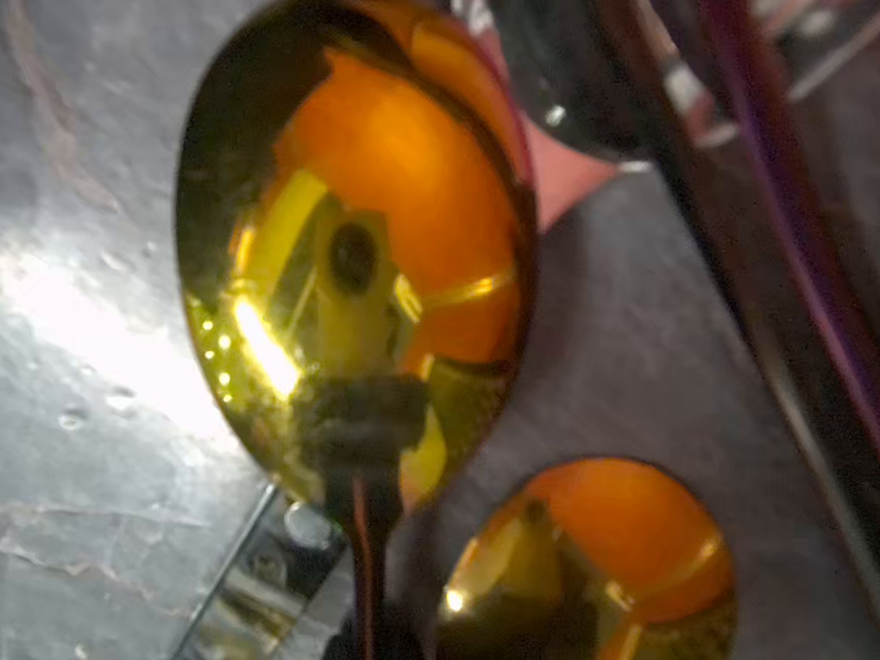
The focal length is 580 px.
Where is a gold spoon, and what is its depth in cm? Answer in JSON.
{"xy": [589, 597], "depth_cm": 8.7}
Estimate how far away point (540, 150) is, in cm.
6.8
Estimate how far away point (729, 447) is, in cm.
8.1
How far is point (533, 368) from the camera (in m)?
0.079
